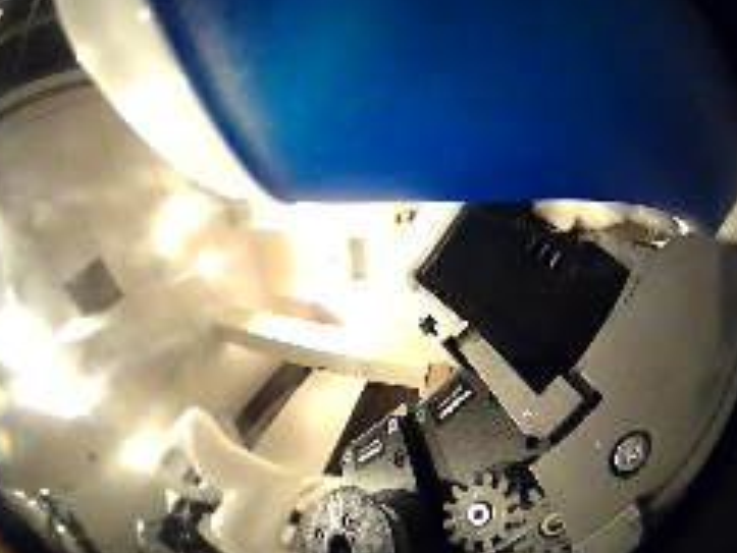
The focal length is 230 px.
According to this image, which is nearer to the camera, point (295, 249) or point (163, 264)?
point (163, 264)

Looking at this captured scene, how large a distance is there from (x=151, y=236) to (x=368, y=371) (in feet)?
9.345

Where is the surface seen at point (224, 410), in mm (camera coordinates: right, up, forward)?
(-2020, -2063, 2807)

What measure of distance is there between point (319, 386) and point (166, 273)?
282.0 cm

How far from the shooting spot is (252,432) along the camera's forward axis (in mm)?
3014

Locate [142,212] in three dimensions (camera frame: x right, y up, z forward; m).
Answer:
(-2.396, 0.588, 1.709)

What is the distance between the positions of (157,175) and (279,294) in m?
2.417

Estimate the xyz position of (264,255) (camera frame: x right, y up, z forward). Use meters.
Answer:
(-1.552, 0.290, 3.269)

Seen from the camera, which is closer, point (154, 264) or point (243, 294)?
point (154, 264)

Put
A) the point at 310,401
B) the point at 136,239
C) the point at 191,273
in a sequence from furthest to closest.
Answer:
the point at 310,401 > the point at 191,273 > the point at 136,239

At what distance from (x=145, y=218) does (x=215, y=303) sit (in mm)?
1434

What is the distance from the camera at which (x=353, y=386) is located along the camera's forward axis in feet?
12.128

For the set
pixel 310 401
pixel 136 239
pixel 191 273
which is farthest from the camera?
pixel 310 401

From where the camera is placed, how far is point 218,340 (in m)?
2.804

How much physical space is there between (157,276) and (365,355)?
2484 mm

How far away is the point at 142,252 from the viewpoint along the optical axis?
5.806ft

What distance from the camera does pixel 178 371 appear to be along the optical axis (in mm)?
2203

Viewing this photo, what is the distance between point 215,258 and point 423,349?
285.1 centimetres

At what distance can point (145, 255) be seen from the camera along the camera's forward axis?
1808 mm

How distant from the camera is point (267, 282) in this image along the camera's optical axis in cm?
349.0

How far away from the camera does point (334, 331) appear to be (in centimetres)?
282.0

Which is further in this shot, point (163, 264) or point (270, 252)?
point (270, 252)

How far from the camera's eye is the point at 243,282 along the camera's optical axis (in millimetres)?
3185
